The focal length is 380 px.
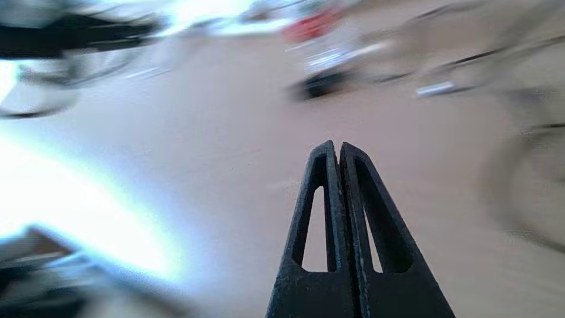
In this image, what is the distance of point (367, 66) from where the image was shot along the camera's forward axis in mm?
515

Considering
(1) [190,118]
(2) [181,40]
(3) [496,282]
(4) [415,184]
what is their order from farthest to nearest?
(2) [181,40], (1) [190,118], (4) [415,184], (3) [496,282]

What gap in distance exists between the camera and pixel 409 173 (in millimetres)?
411

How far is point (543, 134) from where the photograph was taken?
364 mm

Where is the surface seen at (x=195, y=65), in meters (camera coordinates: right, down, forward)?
(-0.160, -0.171, 0.715)

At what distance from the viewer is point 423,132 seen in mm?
427

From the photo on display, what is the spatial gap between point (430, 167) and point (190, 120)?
39.8 cm

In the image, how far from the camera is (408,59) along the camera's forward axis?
48.8 centimetres

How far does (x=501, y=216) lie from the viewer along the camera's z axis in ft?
1.138

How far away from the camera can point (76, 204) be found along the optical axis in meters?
0.671

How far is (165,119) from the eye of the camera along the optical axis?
0.676 meters

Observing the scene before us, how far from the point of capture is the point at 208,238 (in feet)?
1.625

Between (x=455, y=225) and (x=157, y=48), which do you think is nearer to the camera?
(x=455, y=225)

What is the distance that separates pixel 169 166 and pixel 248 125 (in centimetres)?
14.7

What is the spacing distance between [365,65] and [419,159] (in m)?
0.168

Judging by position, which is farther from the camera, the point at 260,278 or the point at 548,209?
the point at 260,278

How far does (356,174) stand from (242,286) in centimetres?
36.4

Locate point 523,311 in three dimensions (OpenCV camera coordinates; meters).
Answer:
(0.202, 0.128, 0.304)

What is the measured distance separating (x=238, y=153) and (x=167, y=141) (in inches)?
6.26

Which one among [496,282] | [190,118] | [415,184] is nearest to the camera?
[496,282]

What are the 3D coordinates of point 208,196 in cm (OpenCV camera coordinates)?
(-10.1, 5.2, 53.2)

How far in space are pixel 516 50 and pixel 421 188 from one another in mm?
197

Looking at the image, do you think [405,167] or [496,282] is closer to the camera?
[496,282]
